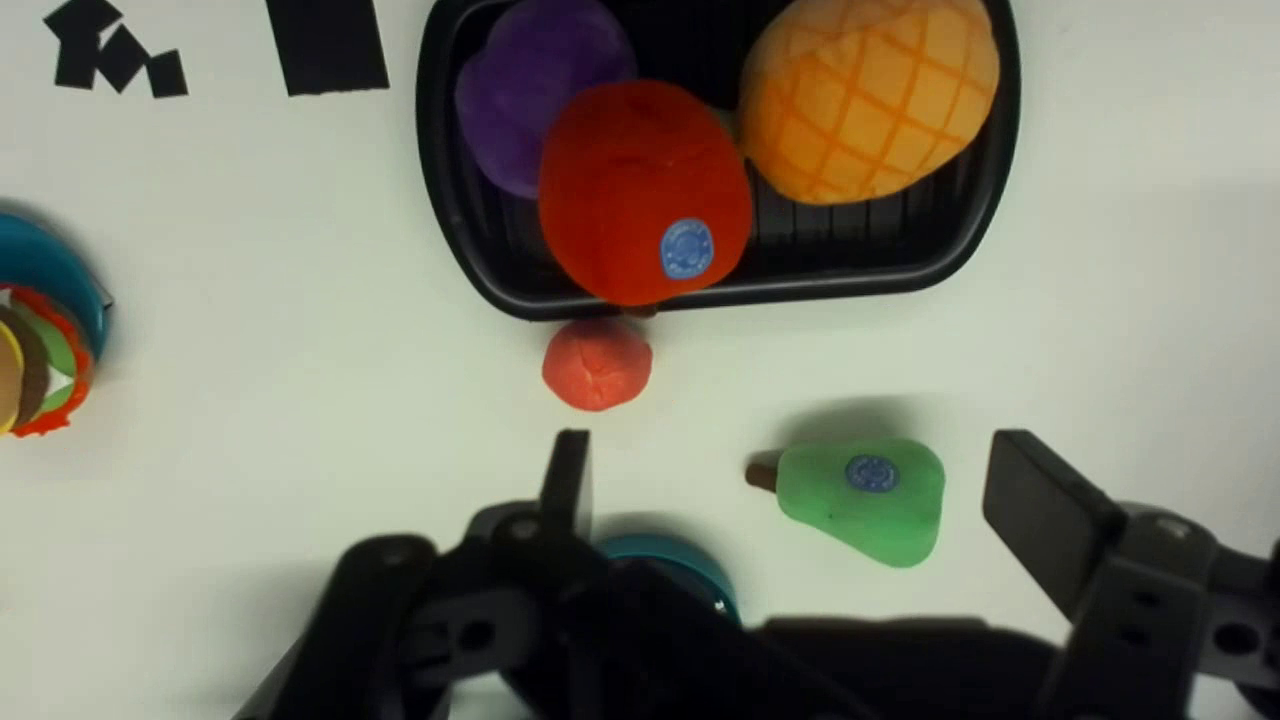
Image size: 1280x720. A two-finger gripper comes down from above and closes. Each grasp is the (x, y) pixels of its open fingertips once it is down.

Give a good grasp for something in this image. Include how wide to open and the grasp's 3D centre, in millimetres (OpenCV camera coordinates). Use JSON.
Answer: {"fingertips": [[848, 552], [902, 415]], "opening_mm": 83, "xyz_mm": [119, 64, 376]}

